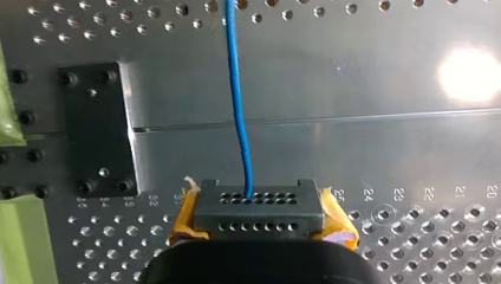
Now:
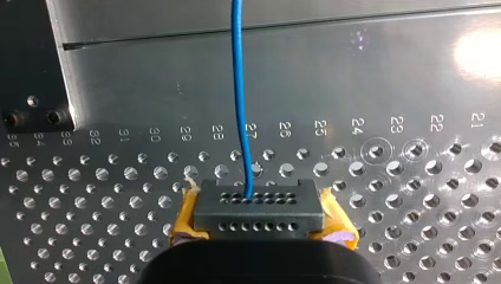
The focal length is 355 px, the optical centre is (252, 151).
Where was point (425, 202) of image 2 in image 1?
[422, 254]
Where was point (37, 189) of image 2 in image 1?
[98, 243]
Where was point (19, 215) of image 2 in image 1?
[79, 265]
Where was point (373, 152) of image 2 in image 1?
[381, 214]
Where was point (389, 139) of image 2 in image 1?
[393, 205]
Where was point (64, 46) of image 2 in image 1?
[134, 130]
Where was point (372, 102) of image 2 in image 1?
[379, 177]
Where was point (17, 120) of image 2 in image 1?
[90, 187]
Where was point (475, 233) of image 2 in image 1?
[462, 279]
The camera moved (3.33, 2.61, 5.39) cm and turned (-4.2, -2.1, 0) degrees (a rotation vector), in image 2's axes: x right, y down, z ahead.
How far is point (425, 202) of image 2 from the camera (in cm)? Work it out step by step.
Match in image 1: (422, 254)
Lens distortion: small
Corrected for the turn = (422, 254) rotated by (4.2, 2.1, 0) degrees = (435, 228)
Disparity in y = 228 - 202 = 26 px
Pixels from centre = 228 - 151 = 77 px
Depth = (focal length * move down - pixels from centre * move ahead) / disparity = (355 * 2.61 - 77 * 5.39) / 26 = (926.55 - 415.03) / 26 = 511.52 / 26 = 19.7 cm
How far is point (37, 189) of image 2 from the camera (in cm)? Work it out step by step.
Match in image 1: (98, 243)
Lens distortion: small
Corrected for the turn = (98, 243) rotated by (4.2, 2.1, 0) degrees = (116, 215)
Disparity in x = 116 - 37 = 79 px
Pixels from centre = 116 - 252 = -136 px
Depth = (focal length * move right - pixels from centre * move ahead) / disparity = (355 * 3.33 - (-136) * 5.39) / 79 = (1182.15 - (-733.04)) / 79 = 1915.19 / 79 = 24.2 cm
